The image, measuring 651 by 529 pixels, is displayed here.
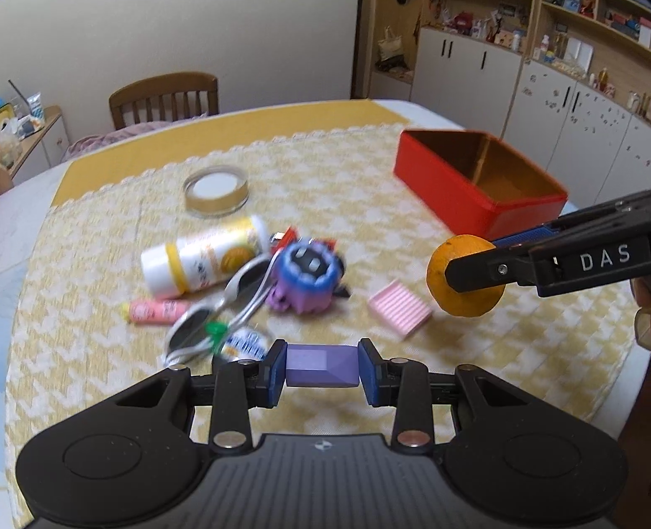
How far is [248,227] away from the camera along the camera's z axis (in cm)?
24.6

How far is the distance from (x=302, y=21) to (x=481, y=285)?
1364 mm

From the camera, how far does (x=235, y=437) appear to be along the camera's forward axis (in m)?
0.059

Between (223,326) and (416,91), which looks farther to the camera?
(416,91)

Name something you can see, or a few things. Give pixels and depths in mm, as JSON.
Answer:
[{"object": "tabletop", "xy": [95, 253], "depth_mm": 277}, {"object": "small purple faceted block", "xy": [322, 365], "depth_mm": 143}]

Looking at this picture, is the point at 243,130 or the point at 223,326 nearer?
the point at 223,326

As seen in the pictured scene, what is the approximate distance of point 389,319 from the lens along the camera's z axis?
23.6 centimetres

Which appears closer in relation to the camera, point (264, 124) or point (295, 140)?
point (295, 140)

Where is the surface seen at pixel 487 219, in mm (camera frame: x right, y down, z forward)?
(158, -45, 277)

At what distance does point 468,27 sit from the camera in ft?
6.127

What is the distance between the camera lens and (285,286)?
22.0cm

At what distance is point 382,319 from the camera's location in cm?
24.0

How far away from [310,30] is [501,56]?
1.431m

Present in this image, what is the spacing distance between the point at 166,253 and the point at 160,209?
0.476 ft

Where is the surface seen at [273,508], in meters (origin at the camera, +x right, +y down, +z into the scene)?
(-0.009, 0.041, 0.040)

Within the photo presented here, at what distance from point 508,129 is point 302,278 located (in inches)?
88.07

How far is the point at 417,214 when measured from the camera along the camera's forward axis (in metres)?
0.348

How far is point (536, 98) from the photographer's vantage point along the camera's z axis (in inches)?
57.88
